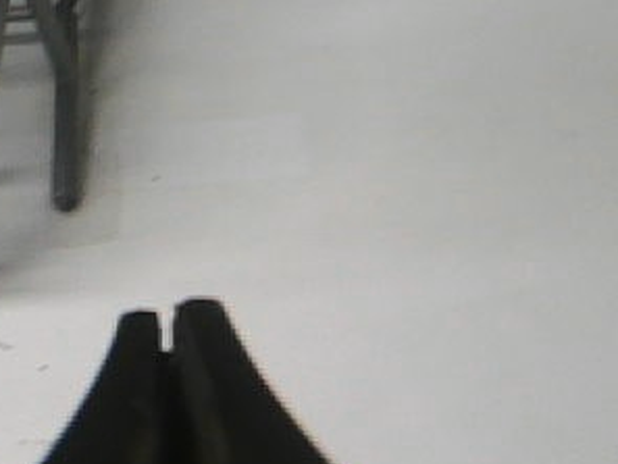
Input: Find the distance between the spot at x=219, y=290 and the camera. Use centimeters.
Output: 37.8
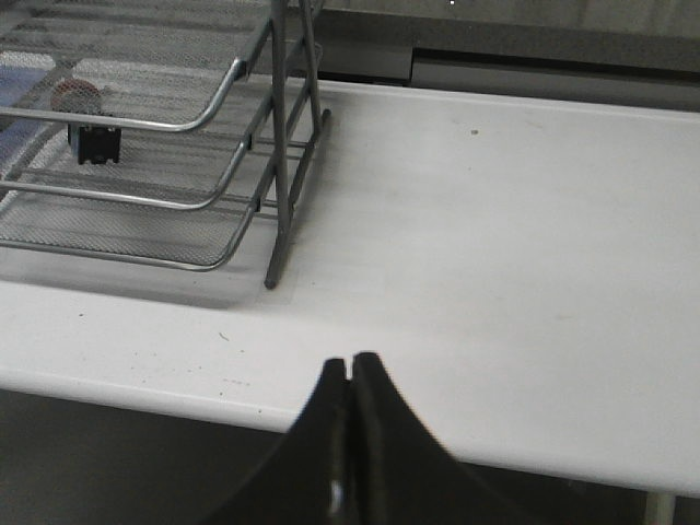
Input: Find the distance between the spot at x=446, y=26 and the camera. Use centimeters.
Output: 62.4
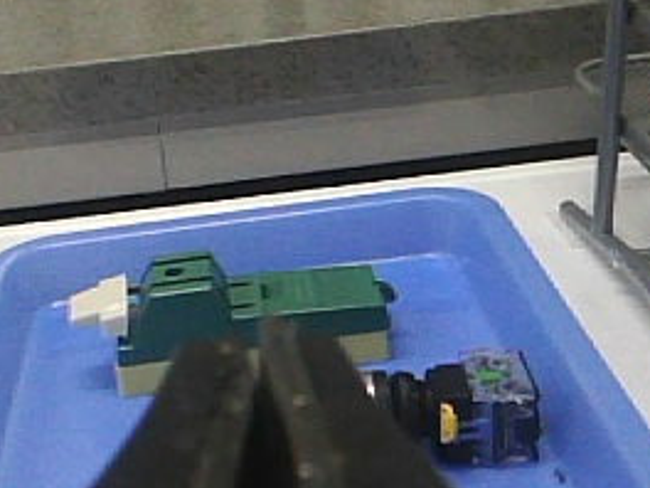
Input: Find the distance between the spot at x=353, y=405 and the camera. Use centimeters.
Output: 10.4
